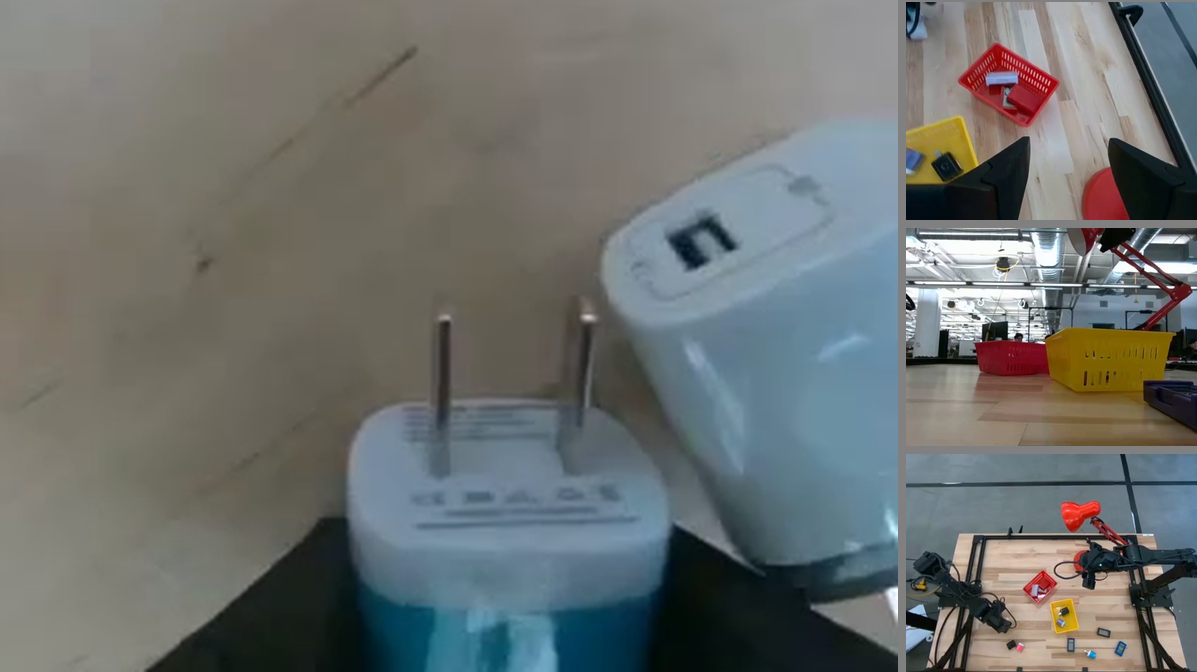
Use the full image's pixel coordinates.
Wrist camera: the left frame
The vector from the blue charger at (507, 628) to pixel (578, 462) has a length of 1.9cm.
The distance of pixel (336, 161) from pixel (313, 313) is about 1.6cm.
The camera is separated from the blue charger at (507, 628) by 8.1cm.
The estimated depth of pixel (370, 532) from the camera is 8.2cm.
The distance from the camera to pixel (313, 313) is 9.6cm.
